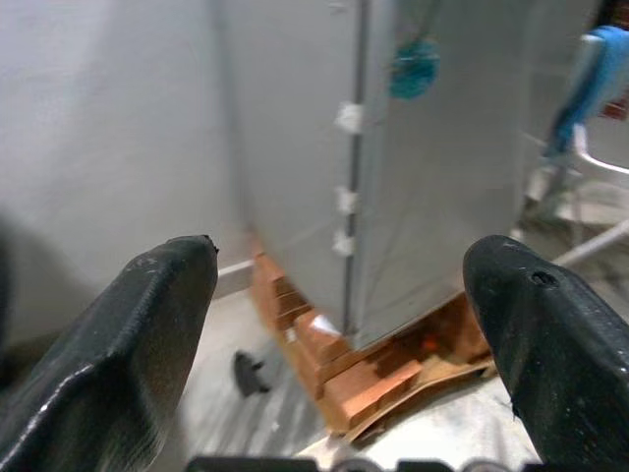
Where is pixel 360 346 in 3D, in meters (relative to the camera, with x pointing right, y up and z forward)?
(0.079, -0.204, 0.739)

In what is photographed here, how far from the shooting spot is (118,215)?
881 millimetres

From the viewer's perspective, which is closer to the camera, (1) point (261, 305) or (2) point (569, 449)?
(2) point (569, 449)

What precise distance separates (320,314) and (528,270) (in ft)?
2.45

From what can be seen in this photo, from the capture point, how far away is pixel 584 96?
3.590 feet

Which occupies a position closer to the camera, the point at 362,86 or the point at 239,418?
the point at 362,86

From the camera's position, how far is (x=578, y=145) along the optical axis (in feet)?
3.36

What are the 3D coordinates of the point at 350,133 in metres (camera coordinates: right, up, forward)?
(0.042, 0.130, 0.508)

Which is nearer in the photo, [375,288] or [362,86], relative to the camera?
[362,86]

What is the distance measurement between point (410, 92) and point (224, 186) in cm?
61.7

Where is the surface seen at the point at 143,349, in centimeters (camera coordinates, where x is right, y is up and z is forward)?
(-2.7, -1.8, 6.3)

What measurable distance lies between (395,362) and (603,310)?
0.88 metres

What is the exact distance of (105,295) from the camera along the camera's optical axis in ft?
0.23

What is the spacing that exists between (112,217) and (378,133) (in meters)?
0.66

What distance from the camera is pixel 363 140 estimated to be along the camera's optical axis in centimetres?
49.7

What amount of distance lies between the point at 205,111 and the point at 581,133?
980 mm

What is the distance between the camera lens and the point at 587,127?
1119 millimetres

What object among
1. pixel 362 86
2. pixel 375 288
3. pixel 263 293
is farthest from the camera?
pixel 263 293

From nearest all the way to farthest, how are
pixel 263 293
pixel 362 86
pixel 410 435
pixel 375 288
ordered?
pixel 362 86 → pixel 375 288 → pixel 410 435 → pixel 263 293

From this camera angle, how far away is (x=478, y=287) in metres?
0.09

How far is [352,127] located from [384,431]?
0.65m

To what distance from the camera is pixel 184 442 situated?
820 mm

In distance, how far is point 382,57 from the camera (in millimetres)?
426
